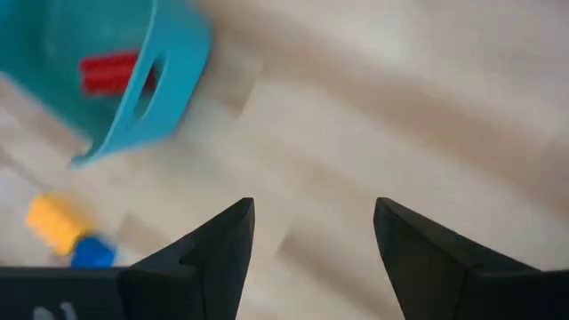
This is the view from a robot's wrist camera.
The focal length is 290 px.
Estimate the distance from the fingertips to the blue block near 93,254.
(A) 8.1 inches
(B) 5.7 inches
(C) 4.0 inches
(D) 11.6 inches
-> (D) 11.6 inches
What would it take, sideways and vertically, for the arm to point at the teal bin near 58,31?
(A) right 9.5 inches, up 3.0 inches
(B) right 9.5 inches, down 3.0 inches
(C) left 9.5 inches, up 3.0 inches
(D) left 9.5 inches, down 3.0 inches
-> (C) left 9.5 inches, up 3.0 inches
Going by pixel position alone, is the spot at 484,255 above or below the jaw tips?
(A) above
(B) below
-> (B) below
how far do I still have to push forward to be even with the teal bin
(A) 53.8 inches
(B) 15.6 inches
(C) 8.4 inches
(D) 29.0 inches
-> (C) 8.4 inches
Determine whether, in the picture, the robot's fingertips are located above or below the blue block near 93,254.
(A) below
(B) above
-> (B) above
